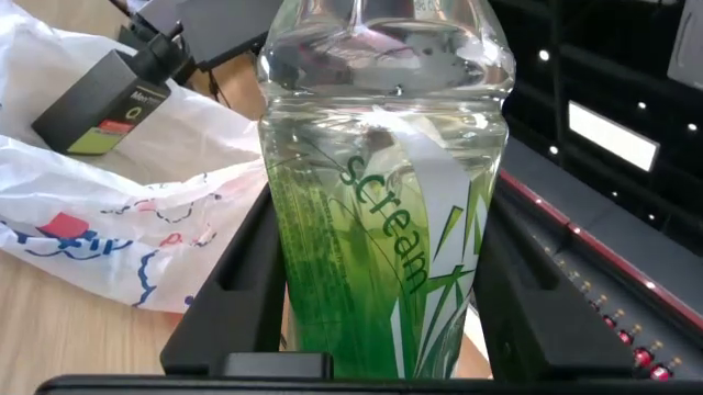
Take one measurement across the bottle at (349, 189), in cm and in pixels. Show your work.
True size ~ 5.4 cm
Endpoints: (271, 189), (493, 189)
Apparent size = 493 - 271 = 222 px
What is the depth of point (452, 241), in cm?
8.3
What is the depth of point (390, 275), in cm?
8.2
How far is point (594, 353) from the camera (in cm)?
6.3
